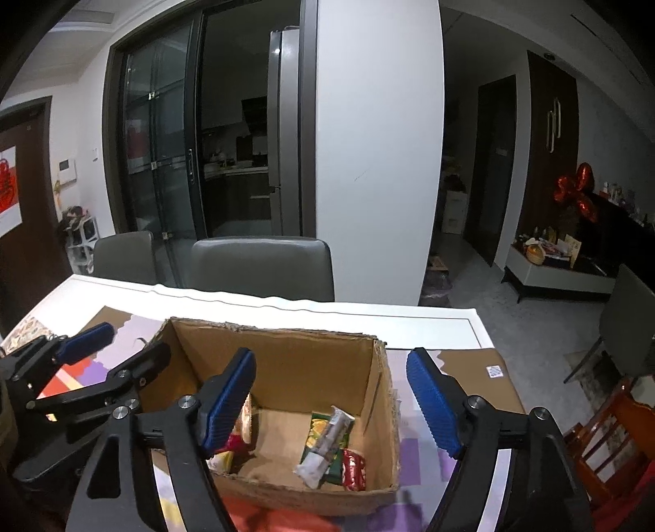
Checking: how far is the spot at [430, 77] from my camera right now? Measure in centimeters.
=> 81.4 cm.
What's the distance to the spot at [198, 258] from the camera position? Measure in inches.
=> The camera is 22.8 in from the spot at [198, 258].
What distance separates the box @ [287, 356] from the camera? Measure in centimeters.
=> 25.0 cm from the camera.
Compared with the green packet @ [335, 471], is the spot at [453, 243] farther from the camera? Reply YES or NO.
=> YES
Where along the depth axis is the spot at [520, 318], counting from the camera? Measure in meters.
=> Around 1.579 m.
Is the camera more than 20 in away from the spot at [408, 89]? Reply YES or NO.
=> YES
